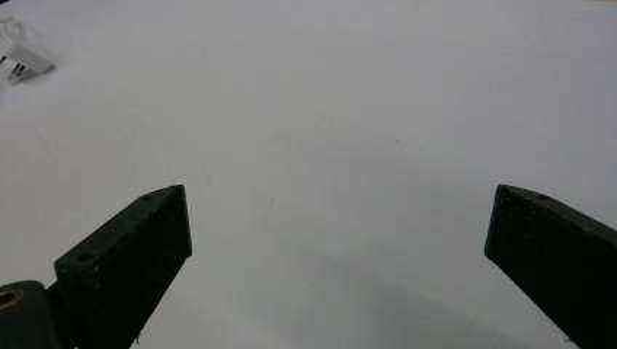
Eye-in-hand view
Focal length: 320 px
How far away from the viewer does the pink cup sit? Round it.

I'd need a view that shows the pink cup, and this one doesn't.

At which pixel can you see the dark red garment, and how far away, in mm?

I don't see a dark red garment.

